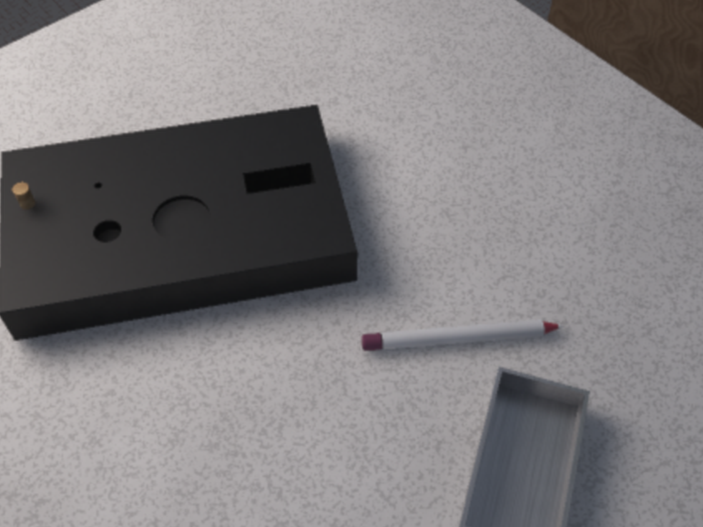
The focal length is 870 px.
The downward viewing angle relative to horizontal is 55°.
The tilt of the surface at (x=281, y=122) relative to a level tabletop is 0°.
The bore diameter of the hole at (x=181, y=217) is 0.03m.
